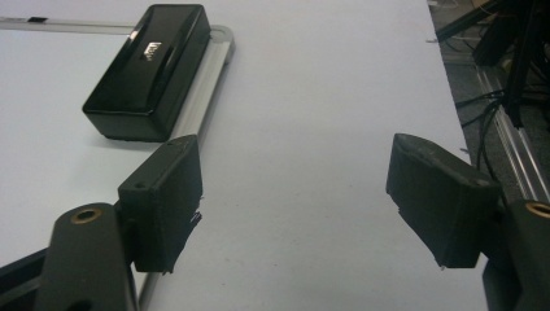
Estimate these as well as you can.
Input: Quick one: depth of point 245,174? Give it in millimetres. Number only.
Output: 188
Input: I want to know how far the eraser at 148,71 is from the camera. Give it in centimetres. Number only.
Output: 19.1
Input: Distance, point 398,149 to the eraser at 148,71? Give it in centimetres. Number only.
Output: 16.9
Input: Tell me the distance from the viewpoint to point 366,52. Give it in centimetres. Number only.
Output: 25.4
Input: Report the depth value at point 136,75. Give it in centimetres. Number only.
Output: 18.9
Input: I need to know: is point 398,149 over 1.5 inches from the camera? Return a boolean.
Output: True
